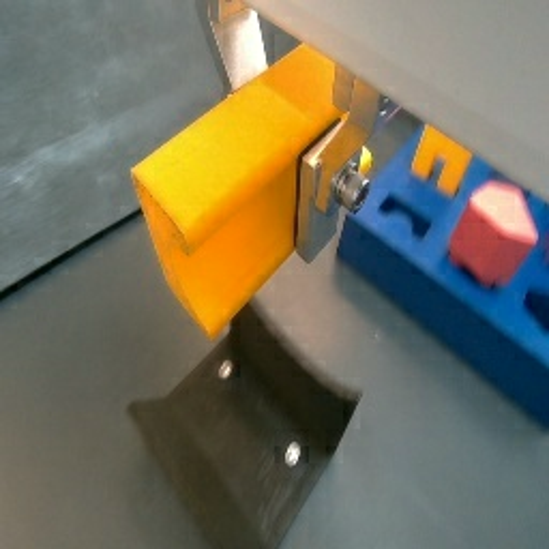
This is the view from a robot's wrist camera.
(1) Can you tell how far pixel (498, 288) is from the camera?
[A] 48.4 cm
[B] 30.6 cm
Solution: B
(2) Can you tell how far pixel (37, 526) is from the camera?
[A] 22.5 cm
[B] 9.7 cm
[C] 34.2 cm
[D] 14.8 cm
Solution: A
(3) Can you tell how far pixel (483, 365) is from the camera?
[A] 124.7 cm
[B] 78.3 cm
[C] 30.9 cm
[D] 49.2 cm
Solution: C
